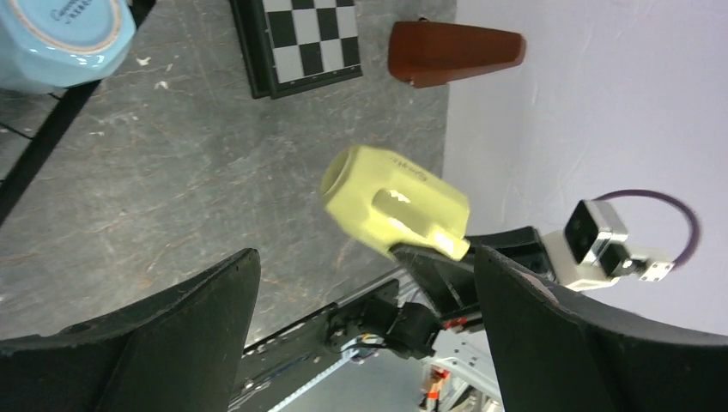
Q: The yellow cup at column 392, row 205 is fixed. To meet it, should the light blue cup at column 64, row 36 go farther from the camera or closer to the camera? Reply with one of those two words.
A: Farther
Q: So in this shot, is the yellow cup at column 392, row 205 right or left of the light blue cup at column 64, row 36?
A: Right
